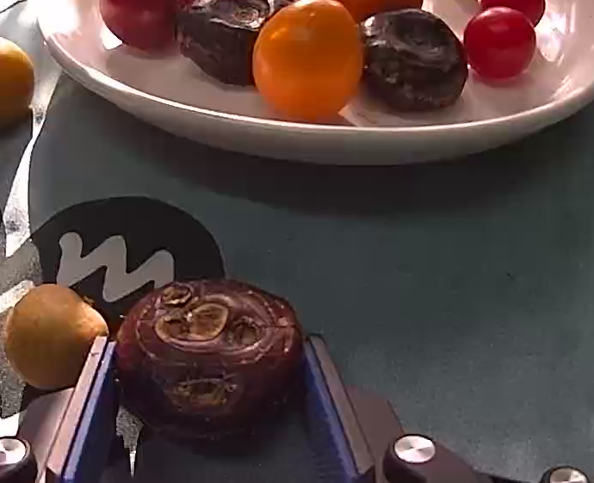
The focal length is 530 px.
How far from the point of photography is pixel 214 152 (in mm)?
177

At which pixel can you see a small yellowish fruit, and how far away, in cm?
[51, 333], 11.3 cm

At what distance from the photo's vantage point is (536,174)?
169 millimetres

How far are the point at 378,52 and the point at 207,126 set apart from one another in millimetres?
68

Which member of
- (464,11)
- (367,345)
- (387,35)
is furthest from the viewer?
(464,11)

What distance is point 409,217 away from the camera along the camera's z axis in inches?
6.30

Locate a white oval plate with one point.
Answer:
(546, 84)

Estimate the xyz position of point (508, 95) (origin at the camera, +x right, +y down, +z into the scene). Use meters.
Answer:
(0.082, -0.054, 0.186)

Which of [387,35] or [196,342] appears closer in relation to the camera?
[196,342]

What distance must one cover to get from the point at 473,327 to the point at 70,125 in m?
0.159

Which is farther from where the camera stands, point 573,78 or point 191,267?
point 573,78

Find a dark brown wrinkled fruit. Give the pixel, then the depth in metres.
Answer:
(210,351), 0.108 metres

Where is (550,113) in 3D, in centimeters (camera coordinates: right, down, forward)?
(7.5, -3.5, 13.8)

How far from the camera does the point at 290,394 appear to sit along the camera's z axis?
11.5 cm

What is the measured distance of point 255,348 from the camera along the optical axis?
0.361ft

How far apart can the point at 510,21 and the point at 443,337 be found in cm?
12.1

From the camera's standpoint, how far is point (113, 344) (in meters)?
0.112

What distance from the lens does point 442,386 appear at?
0.127 meters

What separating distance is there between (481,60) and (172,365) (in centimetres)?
15.5

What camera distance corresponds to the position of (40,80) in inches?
8.13
